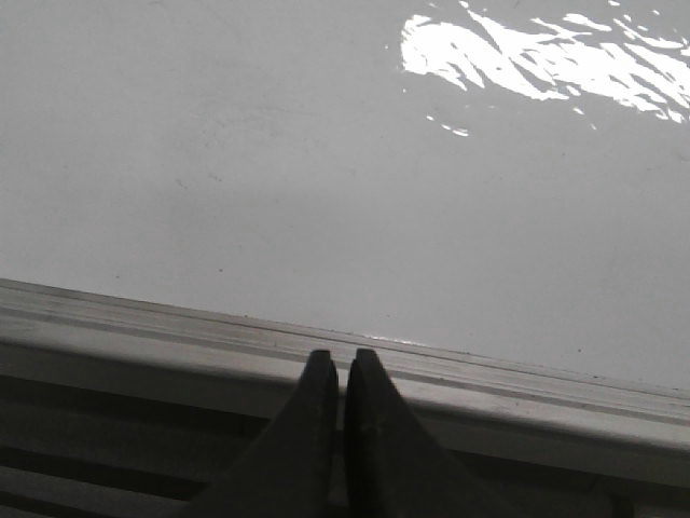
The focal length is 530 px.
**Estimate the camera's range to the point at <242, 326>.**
17 centimeters

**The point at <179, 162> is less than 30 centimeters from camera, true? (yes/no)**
yes

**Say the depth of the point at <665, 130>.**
18 centimeters

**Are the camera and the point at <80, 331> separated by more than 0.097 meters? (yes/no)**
yes

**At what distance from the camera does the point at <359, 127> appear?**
18 centimeters

